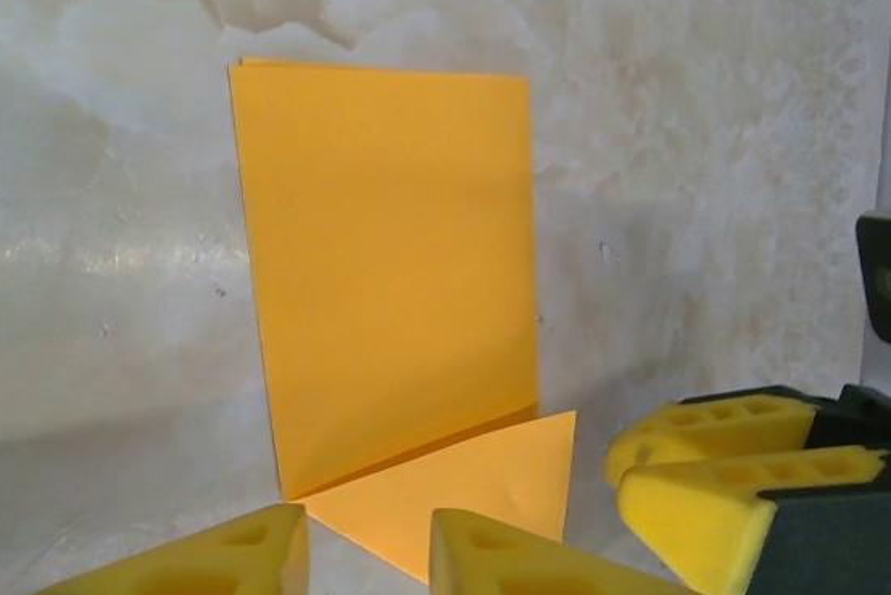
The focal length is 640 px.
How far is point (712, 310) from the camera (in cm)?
31.3
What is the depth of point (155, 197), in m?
0.125
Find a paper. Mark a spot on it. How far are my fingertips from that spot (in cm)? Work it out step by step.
Where the fingertips would meet: at (370, 538), depth ≈ 9.4 cm
Paper: at (392, 270), depth ≈ 16.8 cm
Ahead = object depth − fingertip depth = 16.8 − 9.4 = 7.4 cm
Right of the fingertips ≈ 0.6 cm
Down from the fingertips ≈ -4.4 cm
Straight-line distance = √(ahead² + right² + down²) = √(7.4² + 0.6² + (-4.4)²) = 8.6 cm
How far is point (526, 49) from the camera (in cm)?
19.8
